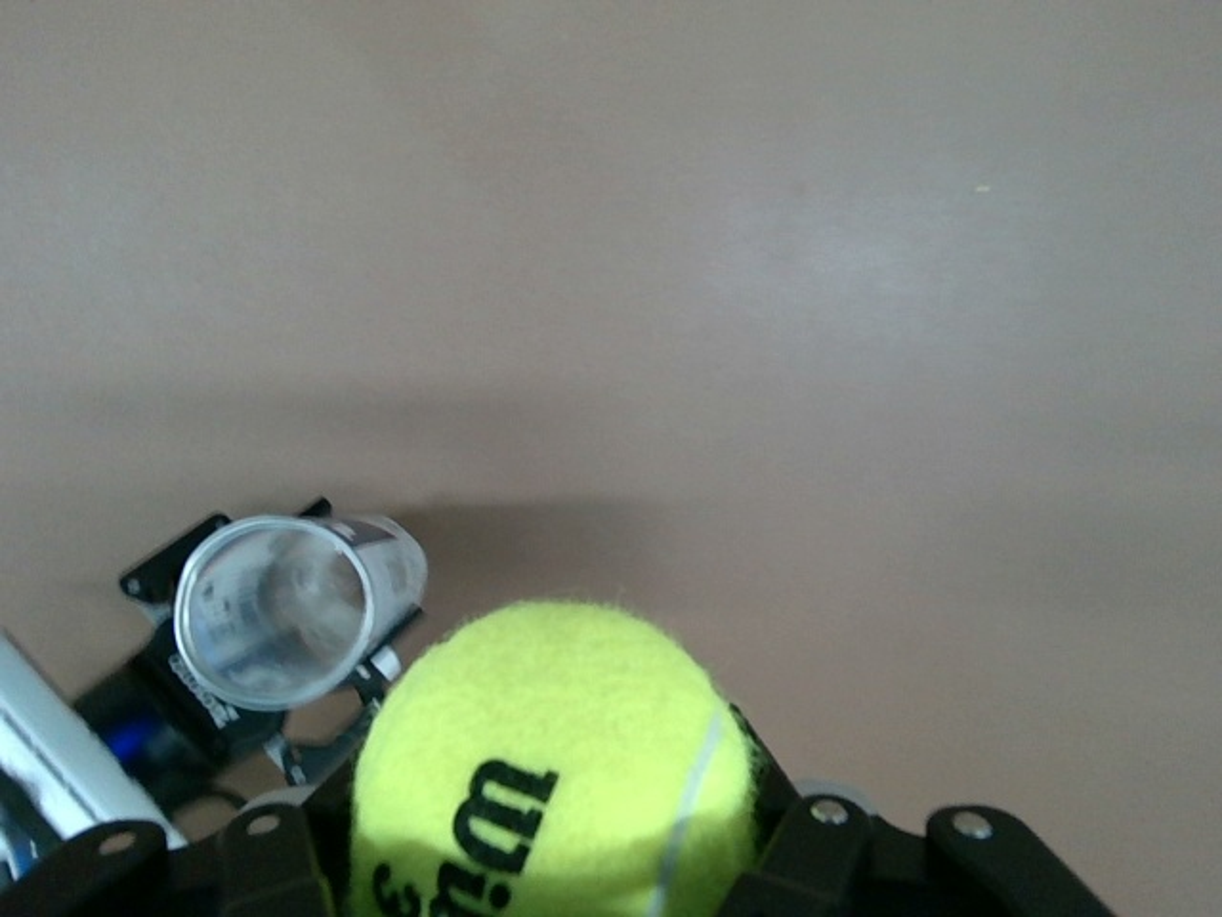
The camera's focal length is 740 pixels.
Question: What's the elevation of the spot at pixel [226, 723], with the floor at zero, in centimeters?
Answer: 16.5

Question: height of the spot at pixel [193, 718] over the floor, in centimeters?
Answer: 17.2

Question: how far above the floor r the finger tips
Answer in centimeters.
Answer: 32.9

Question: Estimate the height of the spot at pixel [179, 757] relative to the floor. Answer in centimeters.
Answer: 17.9

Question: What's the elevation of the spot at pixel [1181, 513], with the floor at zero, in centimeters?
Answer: 0.0

